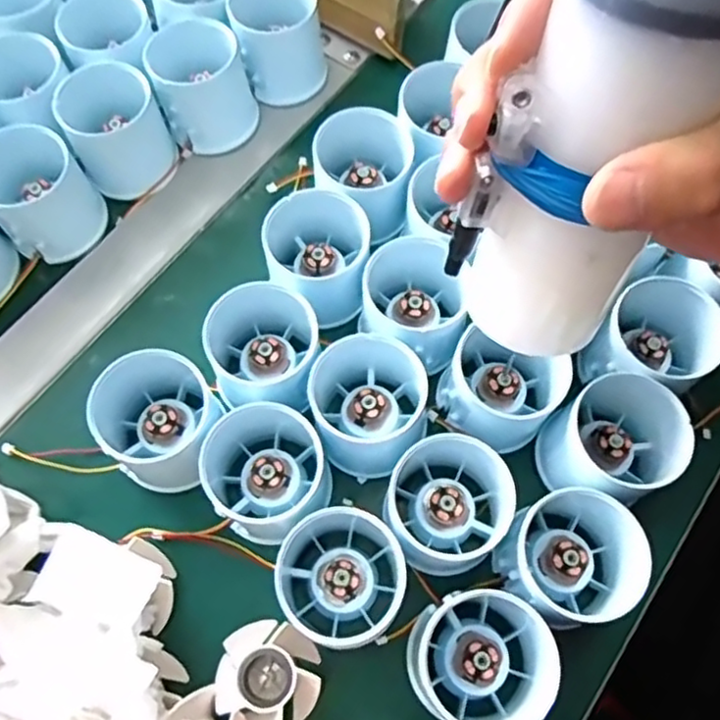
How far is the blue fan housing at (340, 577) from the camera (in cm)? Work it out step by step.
Endpoints: (340, 505), (340, 650)
Real size ≈ 6.1 cm
Size in the image = 650 - 505 = 145 px
Focal length ≈ 670 px
Depth = focal length × real size / size in the image = 670 × 6.1 / 145 = 28.2 cm
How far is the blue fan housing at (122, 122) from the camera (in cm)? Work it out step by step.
Endpoints: (83, 66), (149, 189)
Real size ≈ 7.9 cm
Size in the image = √((149 - 83)² + (189 - 66)²) = 140 px
Depth = focal length × real size / size in the image = 670 × 7.9 / 140 = 37.8 cm
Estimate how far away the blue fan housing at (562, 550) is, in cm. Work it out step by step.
Endpoints: (492, 558), (652, 558)
Real size ≈ 6.9 cm
Size in the image = 652 - 492 = 160 px
Depth = focal length × real size / size in the image = 670 × 6.9 / 160 = 28.9 cm
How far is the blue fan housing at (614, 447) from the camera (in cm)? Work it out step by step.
Endpoints: (535, 442), (694, 442)
Real size ≈ 7.3 cm
Size in the image = 694 - 535 = 159 px
Depth = focal length × real size / size in the image = 670 × 7.3 / 159 = 30.8 cm
